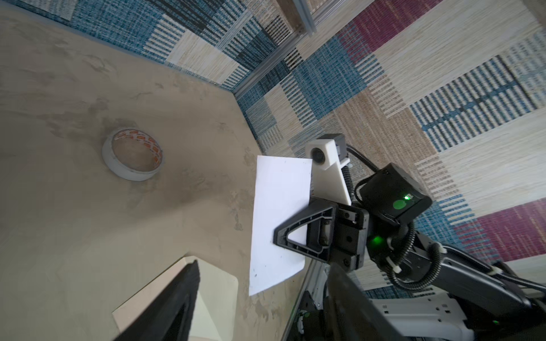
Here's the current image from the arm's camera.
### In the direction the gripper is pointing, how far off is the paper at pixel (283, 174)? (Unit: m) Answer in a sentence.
The forward distance from the fingertips along the tool axis to the paper at pixel (283, 174) is 0.117 metres.

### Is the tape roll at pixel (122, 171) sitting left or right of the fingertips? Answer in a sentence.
The tape roll at pixel (122, 171) lies to the gripper's left.

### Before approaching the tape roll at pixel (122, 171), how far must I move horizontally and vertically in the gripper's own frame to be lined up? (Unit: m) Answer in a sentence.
Aligning the claw with the tape roll at pixel (122, 171) in the tool frame takes 0.219 metres left and 0.058 metres down.

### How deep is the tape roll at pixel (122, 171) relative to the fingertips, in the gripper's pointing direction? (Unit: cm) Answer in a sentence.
The approach depth from the fingertips to the tape roll at pixel (122, 171) is about 21.0 centimetres.

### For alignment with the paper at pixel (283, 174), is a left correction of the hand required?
no

